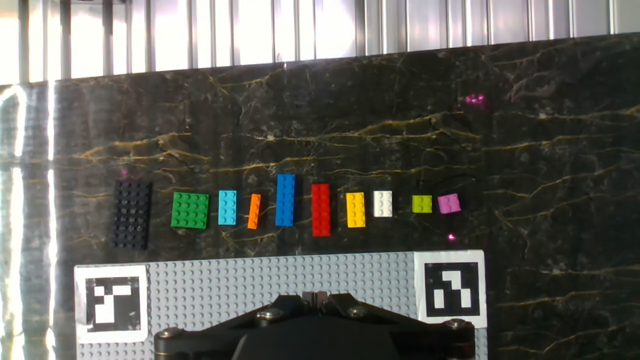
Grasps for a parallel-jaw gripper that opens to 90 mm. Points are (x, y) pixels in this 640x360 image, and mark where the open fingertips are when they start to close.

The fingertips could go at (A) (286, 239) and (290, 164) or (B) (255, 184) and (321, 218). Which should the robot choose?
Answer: A

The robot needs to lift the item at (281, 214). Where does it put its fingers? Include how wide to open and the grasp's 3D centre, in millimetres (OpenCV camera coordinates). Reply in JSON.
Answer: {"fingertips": [[279, 156], [290, 246]], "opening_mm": 85, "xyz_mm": [-36, 24, 420]}

